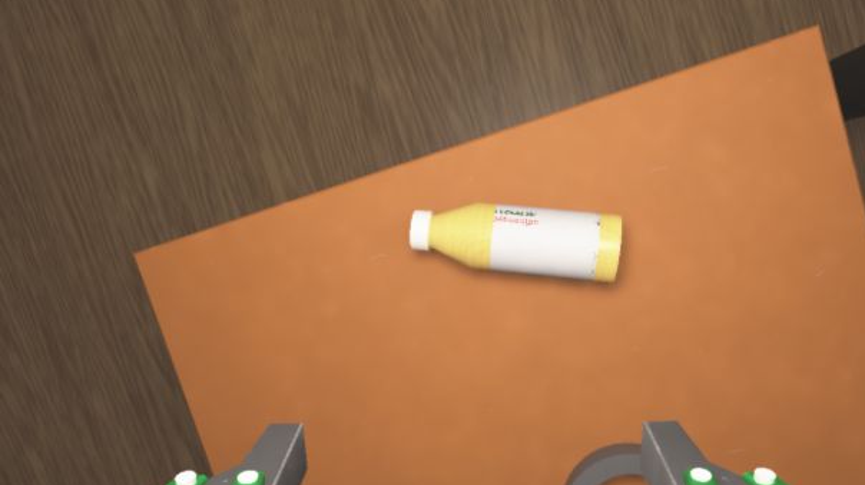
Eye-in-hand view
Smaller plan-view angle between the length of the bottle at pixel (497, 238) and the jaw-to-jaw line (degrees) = 6
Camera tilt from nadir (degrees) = 11
